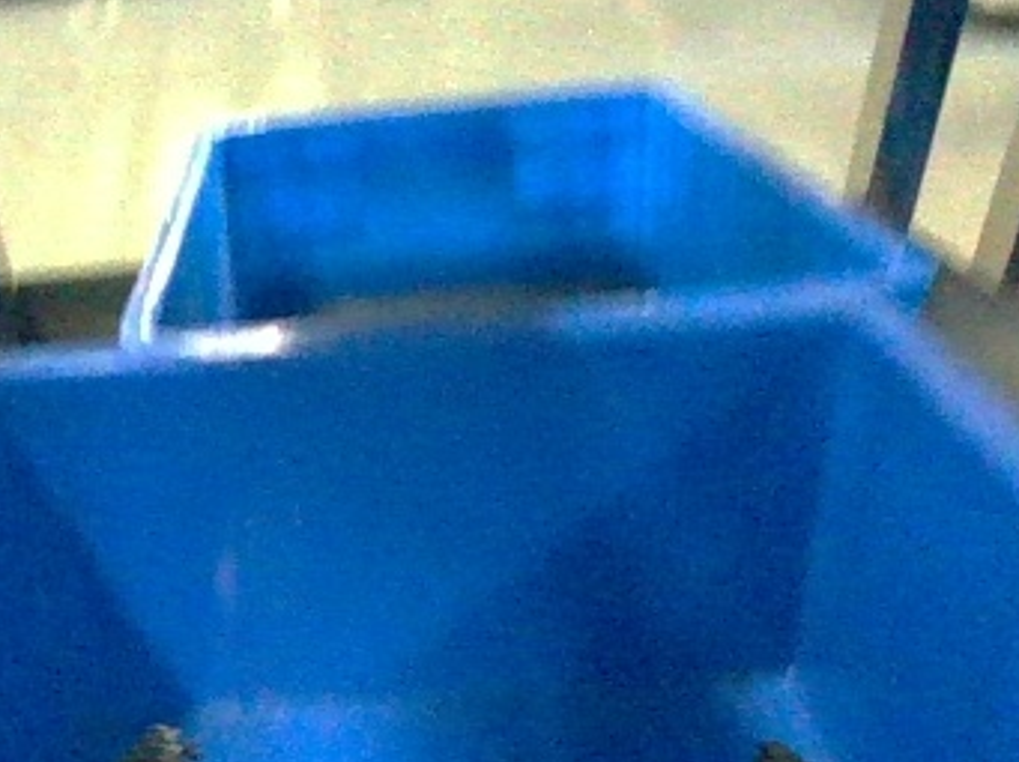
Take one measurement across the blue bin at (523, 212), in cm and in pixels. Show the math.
True span ≈ 13.1 cm
Endpoints: (517, 101), (528, 286)
Apparent span = √((528 − 517)² + (286 − 101)²) = 185 px
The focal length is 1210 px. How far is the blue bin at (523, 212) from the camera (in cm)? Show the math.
Depth = focal length × true span / apparent span = 1210 × 13.1 / 185 = 85.7 cm
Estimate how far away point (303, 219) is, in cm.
86.4
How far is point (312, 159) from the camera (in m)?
0.85
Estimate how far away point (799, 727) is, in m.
0.48
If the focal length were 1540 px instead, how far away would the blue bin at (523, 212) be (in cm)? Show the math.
Depth = focal length × true span / apparent span = 1540 × 13.1 / 185 = 109.0 cm
